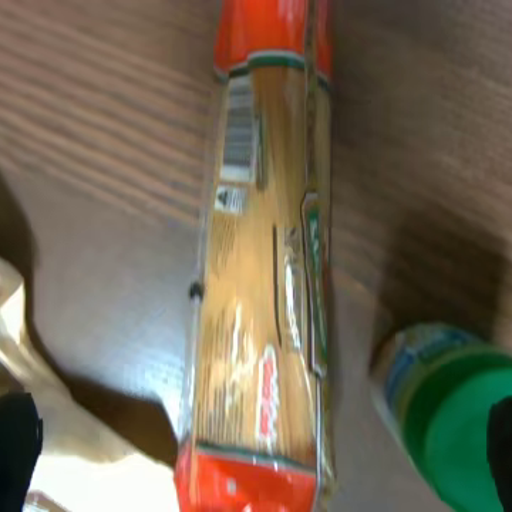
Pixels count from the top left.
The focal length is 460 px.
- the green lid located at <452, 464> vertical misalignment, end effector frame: down: 0.081 metres
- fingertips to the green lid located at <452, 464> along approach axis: 0.056 metres
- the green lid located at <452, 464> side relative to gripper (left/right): right
